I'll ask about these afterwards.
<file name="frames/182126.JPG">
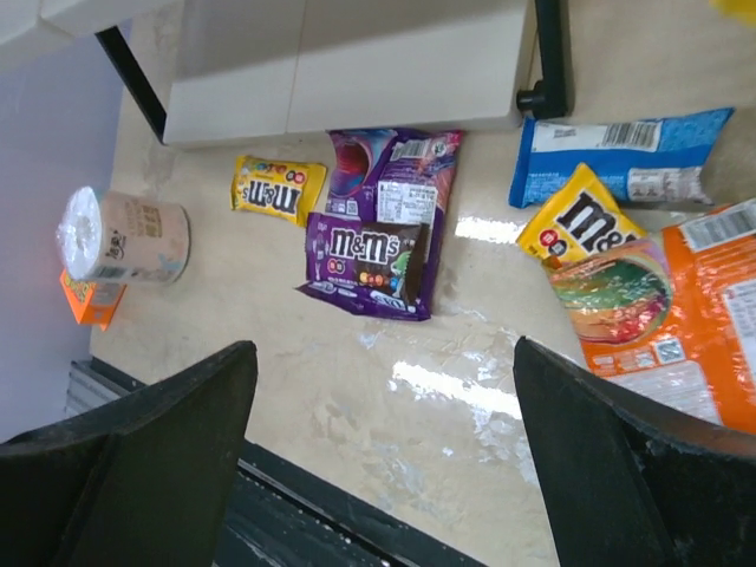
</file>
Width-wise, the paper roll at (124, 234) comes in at 0.11m.
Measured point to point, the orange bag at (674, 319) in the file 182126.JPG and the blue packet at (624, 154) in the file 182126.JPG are 0.10m apart.
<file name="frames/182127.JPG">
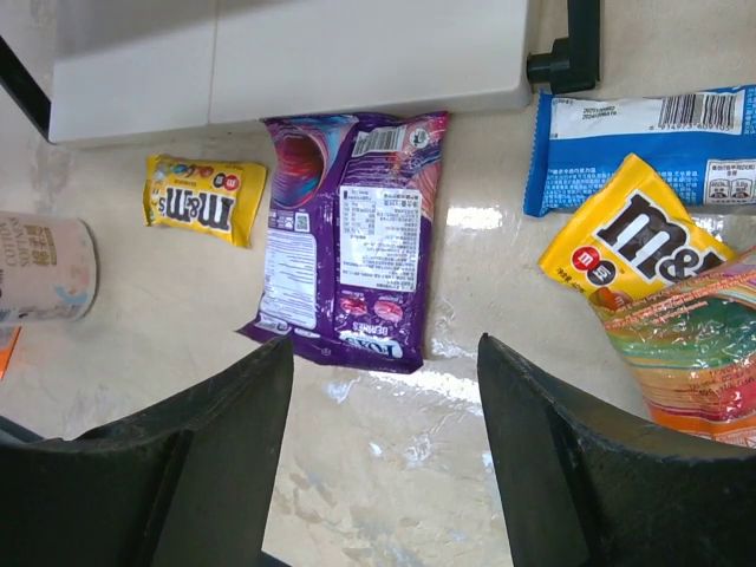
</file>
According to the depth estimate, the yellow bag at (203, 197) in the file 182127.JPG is 0.35m from the camera.
